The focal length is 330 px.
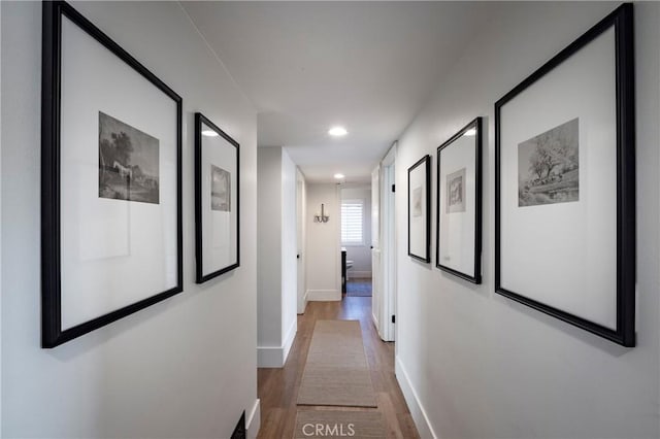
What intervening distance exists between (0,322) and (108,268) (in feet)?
0.83

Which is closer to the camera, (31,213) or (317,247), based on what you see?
(31,213)

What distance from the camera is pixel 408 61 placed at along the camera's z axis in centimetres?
161

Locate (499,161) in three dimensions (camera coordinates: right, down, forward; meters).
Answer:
(0.61, -0.21, 1.18)

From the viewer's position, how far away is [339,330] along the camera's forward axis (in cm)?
454

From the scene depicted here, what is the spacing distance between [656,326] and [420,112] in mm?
1970

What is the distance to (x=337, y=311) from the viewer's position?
218 inches

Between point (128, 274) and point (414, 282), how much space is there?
2060 mm

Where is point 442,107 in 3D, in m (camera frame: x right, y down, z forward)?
(0.64, -0.64, 1.87)

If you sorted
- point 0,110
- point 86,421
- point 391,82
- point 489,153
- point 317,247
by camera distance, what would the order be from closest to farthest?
point 0,110 → point 86,421 → point 489,153 → point 391,82 → point 317,247

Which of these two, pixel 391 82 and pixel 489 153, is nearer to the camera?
pixel 489 153

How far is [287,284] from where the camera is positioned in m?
3.87

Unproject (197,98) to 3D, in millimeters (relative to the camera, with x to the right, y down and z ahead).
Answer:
(-560, -512, 1384)

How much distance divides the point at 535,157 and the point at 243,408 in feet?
6.85

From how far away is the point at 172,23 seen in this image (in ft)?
3.81

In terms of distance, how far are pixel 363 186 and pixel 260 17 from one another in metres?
5.95

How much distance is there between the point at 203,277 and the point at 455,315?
1233mm

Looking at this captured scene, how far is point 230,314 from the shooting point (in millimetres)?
1813

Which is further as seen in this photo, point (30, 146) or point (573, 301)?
point (573, 301)

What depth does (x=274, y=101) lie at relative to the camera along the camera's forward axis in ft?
7.08

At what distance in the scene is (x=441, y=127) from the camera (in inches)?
74.4

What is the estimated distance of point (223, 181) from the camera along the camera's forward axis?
1623 mm

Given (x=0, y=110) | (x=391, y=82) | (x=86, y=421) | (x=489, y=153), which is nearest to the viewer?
(x=0, y=110)
